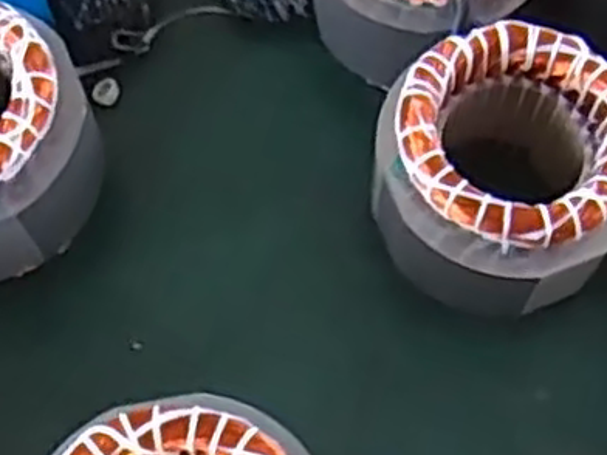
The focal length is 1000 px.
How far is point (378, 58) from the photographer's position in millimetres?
677

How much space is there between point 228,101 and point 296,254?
0.405 ft

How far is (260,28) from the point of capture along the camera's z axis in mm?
706

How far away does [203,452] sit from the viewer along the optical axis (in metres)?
0.47

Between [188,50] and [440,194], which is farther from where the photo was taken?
[188,50]

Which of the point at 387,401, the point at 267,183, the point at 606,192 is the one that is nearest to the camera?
the point at 606,192

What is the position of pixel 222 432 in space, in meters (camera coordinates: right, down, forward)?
(-0.036, 0.092, 0.470)

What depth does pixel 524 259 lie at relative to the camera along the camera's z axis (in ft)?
1.79

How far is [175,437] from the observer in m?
0.47

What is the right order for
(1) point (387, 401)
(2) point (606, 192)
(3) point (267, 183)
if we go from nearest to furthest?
(2) point (606, 192) → (1) point (387, 401) → (3) point (267, 183)

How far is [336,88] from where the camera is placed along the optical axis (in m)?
0.69

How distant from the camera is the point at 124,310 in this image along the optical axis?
639 millimetres

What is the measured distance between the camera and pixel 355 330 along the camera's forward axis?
614 millimetres

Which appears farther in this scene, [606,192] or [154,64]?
[154,64]

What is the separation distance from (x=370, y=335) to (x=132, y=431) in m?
0.19

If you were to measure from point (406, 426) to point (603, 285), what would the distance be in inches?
5.91

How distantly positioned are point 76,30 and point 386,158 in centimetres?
25.1

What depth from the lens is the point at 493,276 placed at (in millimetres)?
553

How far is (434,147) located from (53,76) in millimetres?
214

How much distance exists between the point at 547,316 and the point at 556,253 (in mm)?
89

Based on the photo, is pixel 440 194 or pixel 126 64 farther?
pixel 126 64

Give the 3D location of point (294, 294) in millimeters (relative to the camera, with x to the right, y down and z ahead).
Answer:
(-5, 41, 626)

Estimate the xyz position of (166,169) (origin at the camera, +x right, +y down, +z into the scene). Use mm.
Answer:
(-88, -38, 656)
